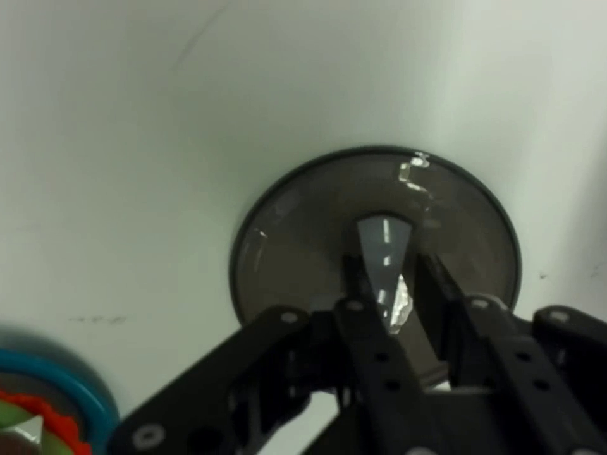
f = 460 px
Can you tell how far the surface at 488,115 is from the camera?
16.1 cm.
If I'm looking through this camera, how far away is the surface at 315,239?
17.6 cm.
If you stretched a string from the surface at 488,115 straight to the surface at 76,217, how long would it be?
15.8 cm.
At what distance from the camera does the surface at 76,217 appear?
18.1 cm.
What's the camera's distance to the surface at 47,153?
17.1 cm.
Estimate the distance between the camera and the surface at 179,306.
19.7 cm.
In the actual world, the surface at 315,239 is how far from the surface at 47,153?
10.4 cm.
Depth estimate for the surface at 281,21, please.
15.1 cm.
